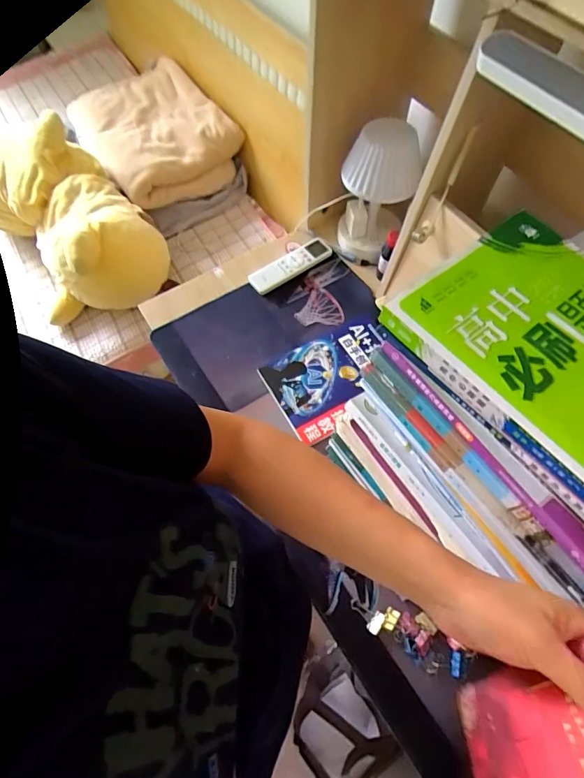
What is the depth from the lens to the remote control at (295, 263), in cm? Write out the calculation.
Edge pixels: (252, 287), (328, 245)
Actual size parallel to the image plane ≈ 16.4 cm
Size in the image = √((328 - 252)² + (287 - 245)²) = 87 px
Focal length ≈ 420 px
Depth = focal length · actual size / size in the image = 420 · 16.4 / 87 = 79.2 cm
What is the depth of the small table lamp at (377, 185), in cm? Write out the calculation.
Edge pixels: (406, 121), (343, 256)
Actual size parallel to the image plane ≈ 26.2 cm
Size in the image = √((406 - 343)² + (256 - 121)²) = 149 px
Depth = focal length · actual size / size in the image = 420 · 26.2 / 149 = 73.9 cm
